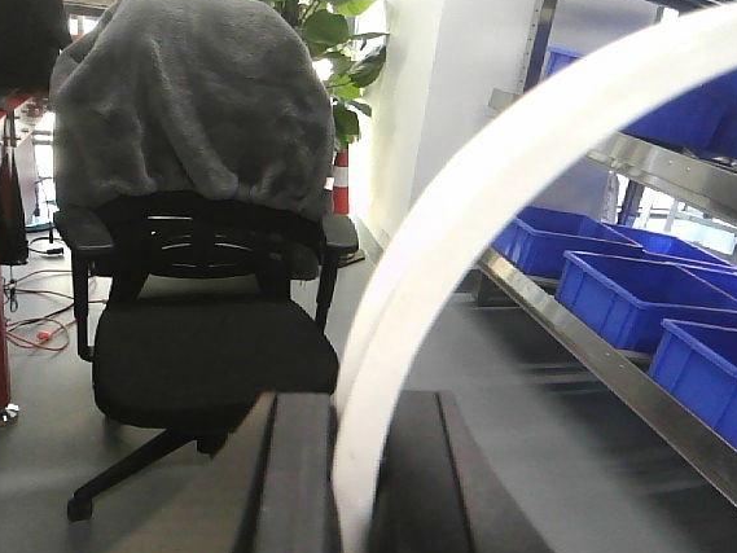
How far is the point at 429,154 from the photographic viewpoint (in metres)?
2.43

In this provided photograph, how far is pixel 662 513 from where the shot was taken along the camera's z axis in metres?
1.76

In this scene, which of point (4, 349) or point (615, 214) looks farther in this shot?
point (615, 214)

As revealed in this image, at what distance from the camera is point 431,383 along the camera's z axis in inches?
83.92

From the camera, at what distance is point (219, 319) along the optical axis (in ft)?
5.04

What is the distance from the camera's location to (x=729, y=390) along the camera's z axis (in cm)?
145.9

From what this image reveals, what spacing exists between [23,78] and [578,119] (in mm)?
2014

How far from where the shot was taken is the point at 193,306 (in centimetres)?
157.8

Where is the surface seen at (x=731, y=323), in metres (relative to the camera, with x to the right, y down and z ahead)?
(0.986, 0.125, 1.849)

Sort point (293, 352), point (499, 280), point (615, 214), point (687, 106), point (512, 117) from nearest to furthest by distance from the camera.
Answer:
point (512, 117), point (293, 352), point (687, 106), point (499, 280), point (615, 214)

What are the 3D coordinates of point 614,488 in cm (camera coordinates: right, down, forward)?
(65.8, 56.8, 182.3)

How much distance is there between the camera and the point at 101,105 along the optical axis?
140.1 cm

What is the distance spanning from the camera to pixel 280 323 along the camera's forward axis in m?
1.55

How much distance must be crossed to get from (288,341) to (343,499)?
140.7 cm

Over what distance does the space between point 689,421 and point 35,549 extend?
1.44m

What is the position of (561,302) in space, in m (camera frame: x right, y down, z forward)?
(0.581, 0.077, 2.007)

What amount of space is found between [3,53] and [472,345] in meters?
1.73

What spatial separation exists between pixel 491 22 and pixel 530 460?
145.1cm

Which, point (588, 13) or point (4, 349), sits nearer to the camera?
point (4, 349)

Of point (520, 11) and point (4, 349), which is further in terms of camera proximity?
point (520, 11)

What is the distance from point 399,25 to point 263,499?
8.928ft

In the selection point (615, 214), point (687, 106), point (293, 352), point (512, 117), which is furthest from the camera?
point (615, 214)

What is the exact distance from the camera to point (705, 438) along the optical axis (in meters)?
1.49
